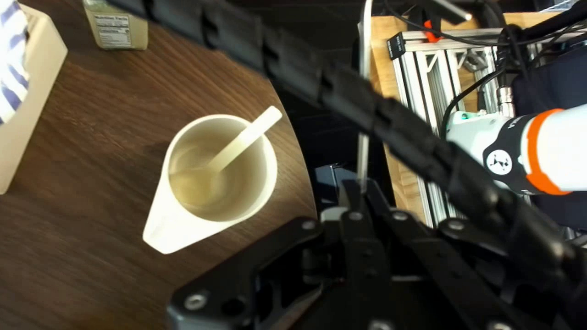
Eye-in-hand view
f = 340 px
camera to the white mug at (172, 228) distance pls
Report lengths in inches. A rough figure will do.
approx. 9 inches
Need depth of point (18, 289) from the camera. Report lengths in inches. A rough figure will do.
approx. 11 inches
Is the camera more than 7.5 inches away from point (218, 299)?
no
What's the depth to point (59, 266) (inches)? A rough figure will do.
approx. 11 inches
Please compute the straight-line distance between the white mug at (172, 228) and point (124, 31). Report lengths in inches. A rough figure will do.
approx. 7 inches
